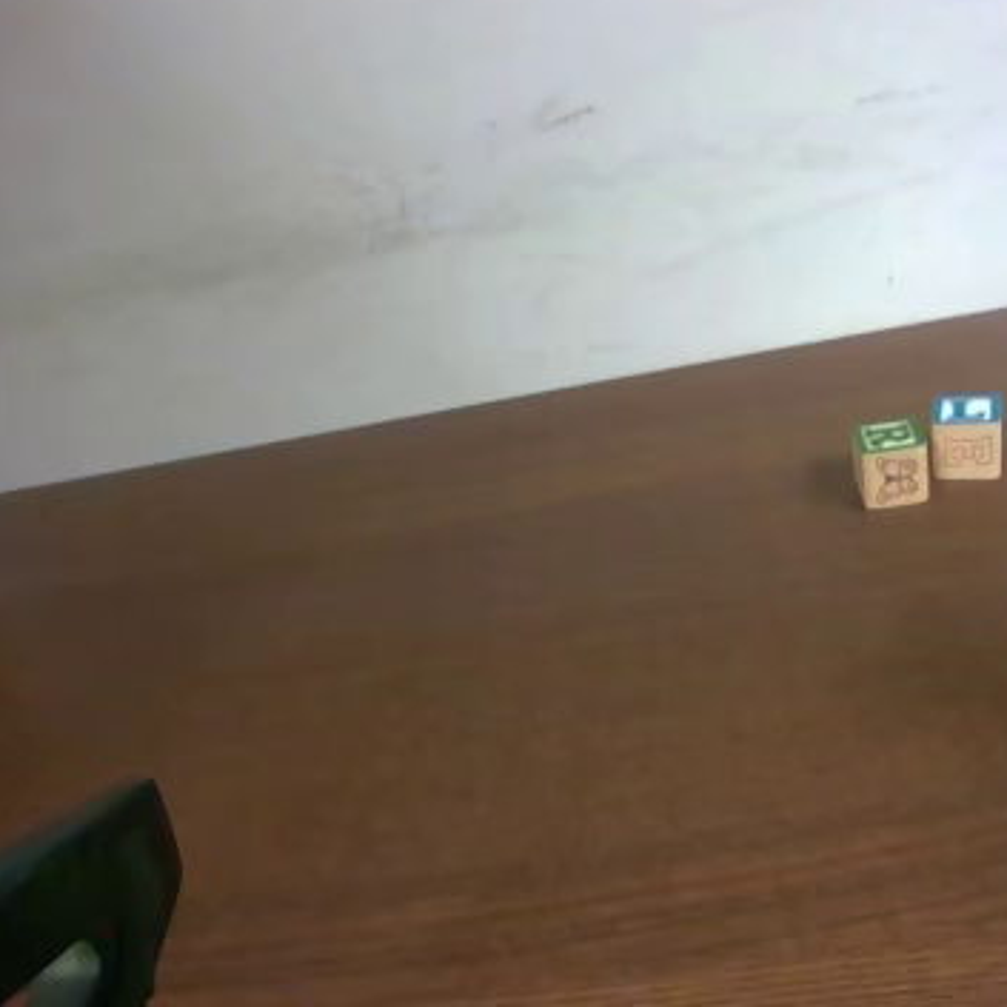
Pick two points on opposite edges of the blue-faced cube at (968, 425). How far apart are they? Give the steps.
Actual span ≈ 4.0 cm
Opposite edges: (968, 395), (968, 477)
Span in pixels = 477 - 395 = 82 px
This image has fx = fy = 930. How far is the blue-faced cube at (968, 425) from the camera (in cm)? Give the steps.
Distance from the camera = focal length * actual span / span in pixels = 930 * 4.0 / 82 = 45.4 cm
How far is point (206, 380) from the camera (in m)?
0.619
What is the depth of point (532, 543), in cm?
47.0
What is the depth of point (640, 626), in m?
0.396
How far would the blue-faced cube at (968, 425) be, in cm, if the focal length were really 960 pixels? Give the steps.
Distance from the camera = focal length * actual span / span in pixels = 960 * 4.0 / 82 = 46.8 cm
